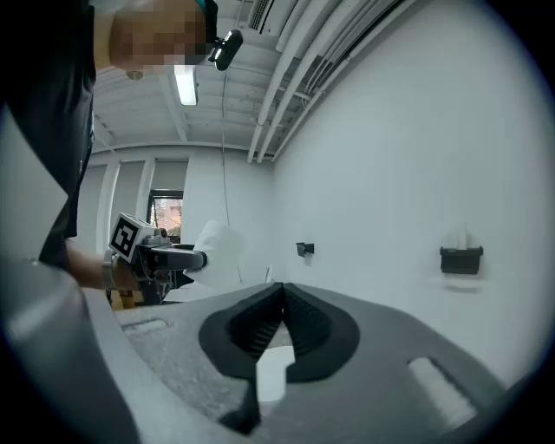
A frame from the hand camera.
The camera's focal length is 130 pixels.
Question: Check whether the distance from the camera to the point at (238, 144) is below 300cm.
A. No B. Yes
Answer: B

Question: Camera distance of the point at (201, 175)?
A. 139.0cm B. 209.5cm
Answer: B

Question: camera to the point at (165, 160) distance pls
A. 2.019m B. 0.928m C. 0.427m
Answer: A

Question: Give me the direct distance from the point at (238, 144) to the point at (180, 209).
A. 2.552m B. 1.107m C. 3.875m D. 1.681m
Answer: D

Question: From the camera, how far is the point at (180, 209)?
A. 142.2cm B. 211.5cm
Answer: B

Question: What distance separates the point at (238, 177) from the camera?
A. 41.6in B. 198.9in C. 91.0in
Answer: C

